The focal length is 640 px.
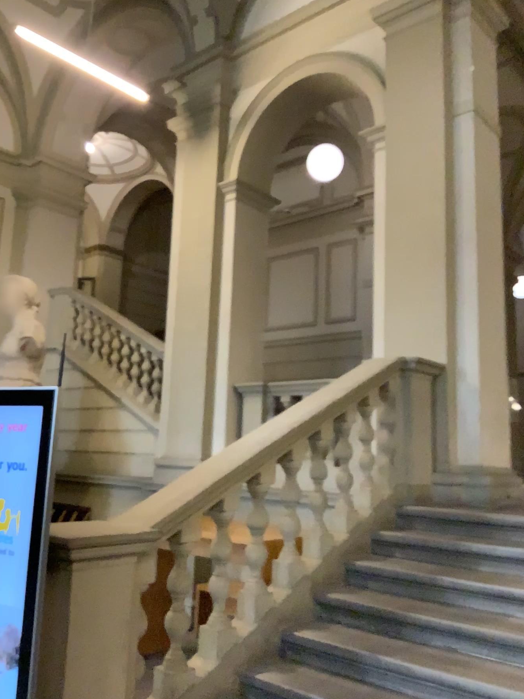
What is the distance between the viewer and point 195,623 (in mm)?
2989

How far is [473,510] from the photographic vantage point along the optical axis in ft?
13.1

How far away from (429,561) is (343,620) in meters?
0.65

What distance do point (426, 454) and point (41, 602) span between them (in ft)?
10.1

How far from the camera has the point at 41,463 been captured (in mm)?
2214

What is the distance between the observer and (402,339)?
499 cm

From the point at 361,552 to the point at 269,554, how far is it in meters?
0.56

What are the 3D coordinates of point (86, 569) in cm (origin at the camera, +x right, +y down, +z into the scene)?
(-67, 85, 245)

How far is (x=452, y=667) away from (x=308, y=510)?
1199mm

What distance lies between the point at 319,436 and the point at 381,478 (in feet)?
2.46

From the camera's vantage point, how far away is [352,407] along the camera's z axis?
420 cm

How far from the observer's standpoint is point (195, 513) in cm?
299

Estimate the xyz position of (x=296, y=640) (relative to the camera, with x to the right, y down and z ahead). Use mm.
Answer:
(175, 1488, 3269)

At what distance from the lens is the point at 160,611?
2.83 metres

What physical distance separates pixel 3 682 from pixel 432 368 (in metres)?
3.49

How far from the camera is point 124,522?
2.57m

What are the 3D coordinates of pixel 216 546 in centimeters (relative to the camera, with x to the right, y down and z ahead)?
(-22, 97, 313)

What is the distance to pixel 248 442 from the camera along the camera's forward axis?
3.32m
